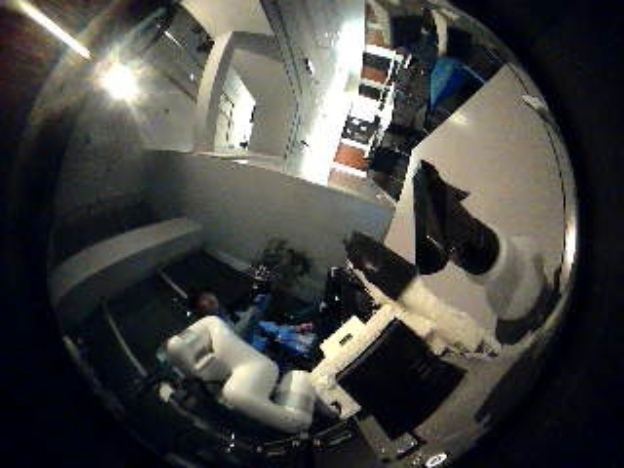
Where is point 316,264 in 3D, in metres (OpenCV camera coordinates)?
(0.114, 0.521, 2.267)

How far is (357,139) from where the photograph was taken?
4188mm

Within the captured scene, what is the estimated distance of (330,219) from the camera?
1.927 meters

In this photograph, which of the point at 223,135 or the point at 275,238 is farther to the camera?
the point at 223,135

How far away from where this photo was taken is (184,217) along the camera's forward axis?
268.0 centimetres

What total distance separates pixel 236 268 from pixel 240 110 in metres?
4.245

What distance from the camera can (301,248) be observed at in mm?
2220

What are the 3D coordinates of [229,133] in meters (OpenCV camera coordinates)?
(-2.325, -2.818, 3.440)

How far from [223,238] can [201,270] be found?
0.728 m

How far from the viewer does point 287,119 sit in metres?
2.991

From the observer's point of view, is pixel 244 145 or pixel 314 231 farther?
pixel 244 145

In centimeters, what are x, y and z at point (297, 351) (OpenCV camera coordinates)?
(-7.6, 75.6, 75.5)

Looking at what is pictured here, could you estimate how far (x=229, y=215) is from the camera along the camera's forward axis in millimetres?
2335

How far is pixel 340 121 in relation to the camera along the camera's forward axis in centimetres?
392.9

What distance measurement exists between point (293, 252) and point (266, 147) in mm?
2864

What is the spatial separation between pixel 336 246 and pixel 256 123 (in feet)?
11.931

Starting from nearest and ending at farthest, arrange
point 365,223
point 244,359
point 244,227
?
point 244,359 → point 365,223 → point 244,227

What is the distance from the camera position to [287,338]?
2.747 feet

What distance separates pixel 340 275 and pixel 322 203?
1037 millimetres

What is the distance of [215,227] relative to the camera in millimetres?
2535

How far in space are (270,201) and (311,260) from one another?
1.071 meters

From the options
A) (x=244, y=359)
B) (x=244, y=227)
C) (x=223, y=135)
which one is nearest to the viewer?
(x=244, y=359)

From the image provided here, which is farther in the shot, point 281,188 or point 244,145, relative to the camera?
point 244,145
